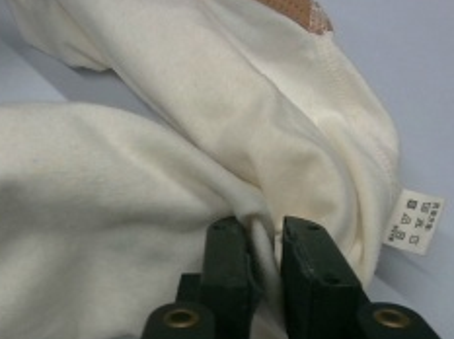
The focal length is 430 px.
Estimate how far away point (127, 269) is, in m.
0.110
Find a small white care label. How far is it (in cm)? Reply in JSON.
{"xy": [414, 223], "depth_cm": 10.9}
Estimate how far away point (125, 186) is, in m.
0.097
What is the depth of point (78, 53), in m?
0.189
